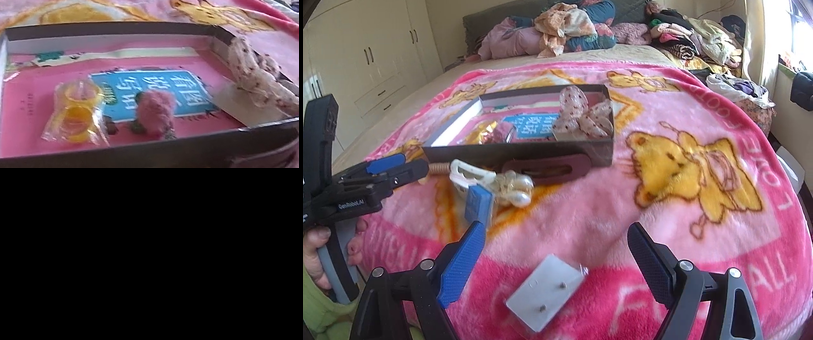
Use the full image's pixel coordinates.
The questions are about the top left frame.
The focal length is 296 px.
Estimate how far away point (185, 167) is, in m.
0.22
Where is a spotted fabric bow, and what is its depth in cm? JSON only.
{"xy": [256, 72], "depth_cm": 26.6}
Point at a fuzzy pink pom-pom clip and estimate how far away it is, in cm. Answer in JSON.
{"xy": [156, 110], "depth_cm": 23.3}
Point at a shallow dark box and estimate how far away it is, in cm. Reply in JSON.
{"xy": [100, 163], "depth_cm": 18.6}
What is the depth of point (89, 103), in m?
0.25
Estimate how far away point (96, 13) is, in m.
0.48
